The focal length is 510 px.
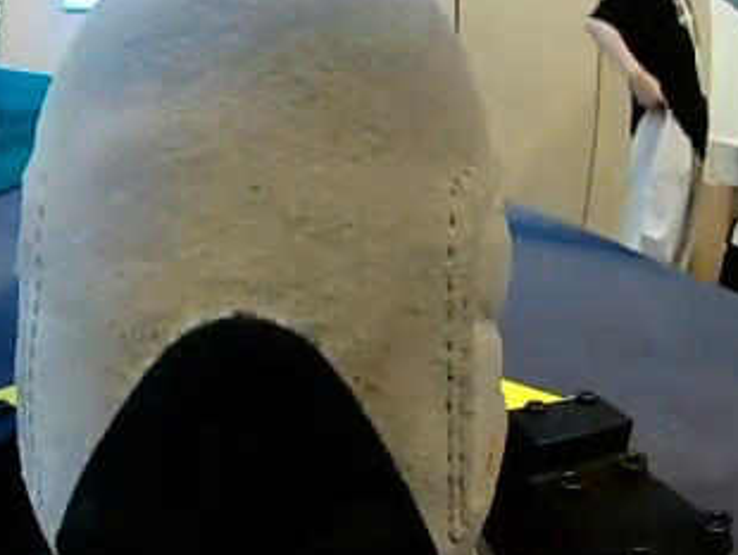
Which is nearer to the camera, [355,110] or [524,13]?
[355,110]

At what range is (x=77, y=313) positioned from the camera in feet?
0.182

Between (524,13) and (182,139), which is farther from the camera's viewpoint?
(524,13)

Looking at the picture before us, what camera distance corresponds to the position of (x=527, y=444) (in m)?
0.076

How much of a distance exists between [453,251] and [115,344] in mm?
44

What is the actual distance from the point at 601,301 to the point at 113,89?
32.6cm

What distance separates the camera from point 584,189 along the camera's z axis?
2.371 metres

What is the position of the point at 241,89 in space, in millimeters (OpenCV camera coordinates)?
(-15, -23, 56)

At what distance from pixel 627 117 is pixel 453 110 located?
2715 mm

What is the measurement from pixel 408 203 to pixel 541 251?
15.49 inches

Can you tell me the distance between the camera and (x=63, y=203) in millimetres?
56

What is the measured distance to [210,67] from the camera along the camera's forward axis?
0.055 meters

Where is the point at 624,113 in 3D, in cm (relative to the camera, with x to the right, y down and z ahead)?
(136.7, -76.2, 228.5)

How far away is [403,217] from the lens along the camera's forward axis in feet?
0.203

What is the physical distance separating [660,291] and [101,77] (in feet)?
1.261

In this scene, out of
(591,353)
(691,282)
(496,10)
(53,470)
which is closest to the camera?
(53,470)

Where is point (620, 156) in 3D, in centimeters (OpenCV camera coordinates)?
(133.5, -55.5, 235.2)

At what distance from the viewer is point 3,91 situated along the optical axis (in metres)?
0.398

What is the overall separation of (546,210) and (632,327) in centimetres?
223.4

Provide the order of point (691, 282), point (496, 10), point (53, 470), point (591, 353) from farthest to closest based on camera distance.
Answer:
1. point (496, 10)
2. point (691, 282)
3. point (591, 353)
4. point (53, 470)

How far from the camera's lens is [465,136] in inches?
2.60

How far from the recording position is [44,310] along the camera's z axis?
0.185 feet

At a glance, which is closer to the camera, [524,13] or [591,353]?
[591,353]
